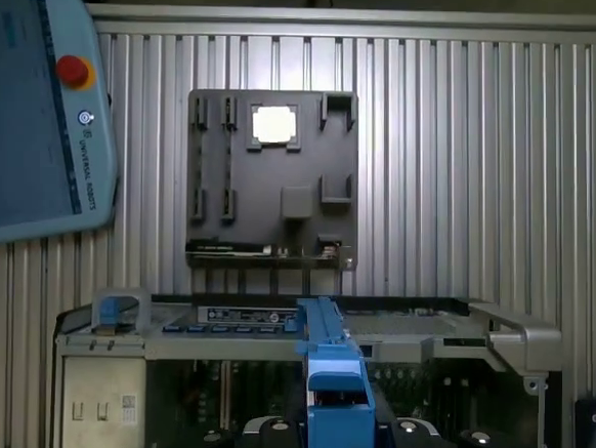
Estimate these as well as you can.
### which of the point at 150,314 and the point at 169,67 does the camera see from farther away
point at 169,67

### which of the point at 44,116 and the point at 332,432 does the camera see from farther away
point at 44,116

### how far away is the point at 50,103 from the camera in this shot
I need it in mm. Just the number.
459

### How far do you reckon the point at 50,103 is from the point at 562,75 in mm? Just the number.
622

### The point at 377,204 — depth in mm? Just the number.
494

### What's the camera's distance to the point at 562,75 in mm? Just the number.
512

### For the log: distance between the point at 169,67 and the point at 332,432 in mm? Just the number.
496

